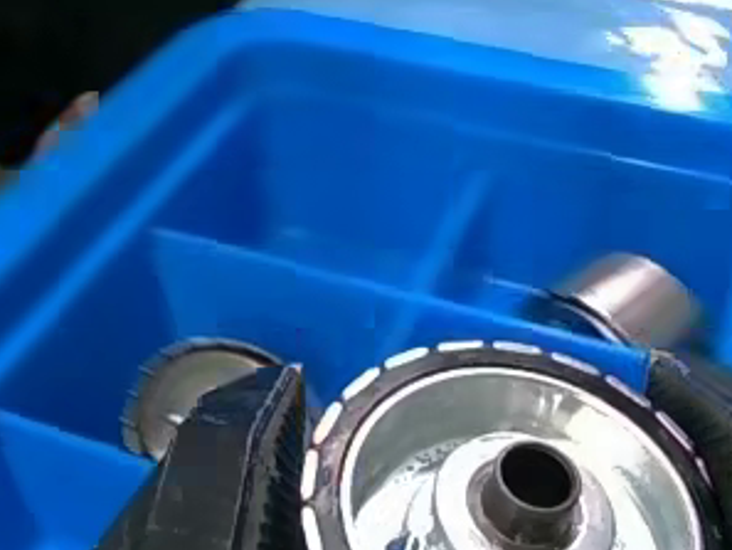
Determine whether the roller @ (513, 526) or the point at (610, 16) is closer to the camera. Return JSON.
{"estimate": "roller @ (513, 526)"}

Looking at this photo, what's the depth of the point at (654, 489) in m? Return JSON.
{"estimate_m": 0.080}

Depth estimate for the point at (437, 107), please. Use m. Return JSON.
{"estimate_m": 0.195}

